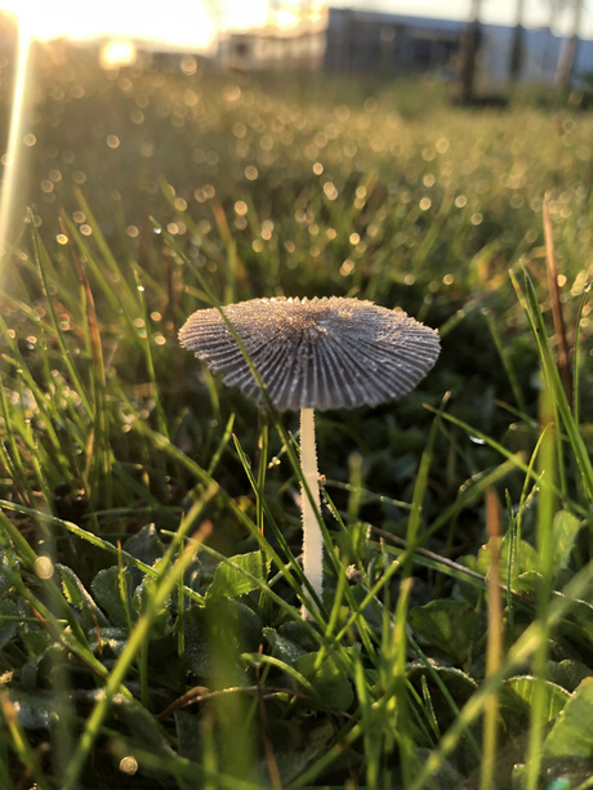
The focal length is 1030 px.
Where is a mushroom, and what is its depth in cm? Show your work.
Location: (313, 371)
Edges: (280, 299), (319, 598)
Span in pixels = sqrt((319 - 280)**2 + (598 - 299)**2) = 302 px
Actual span ~ 3.2 cm
Distance from the camera = focal length * actual span / span in pixels = 1030 * 3.2 / 302 = 10.9 cm
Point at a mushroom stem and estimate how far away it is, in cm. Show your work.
Location: (311, 507)
Edges: (306, 409), (308, 617)
Span in pixels = sqrt((308 - 306)**2 + (617 - 409)**2) = 208 px
Actual span ~ 2.3 cm
Distance from the camera = focal length * actual span / span in pixels = 1030 * 2.3 / 208 = 11.4 cm
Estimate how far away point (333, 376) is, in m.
0.104
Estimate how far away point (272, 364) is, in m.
0.106
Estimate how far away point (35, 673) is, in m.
0.107
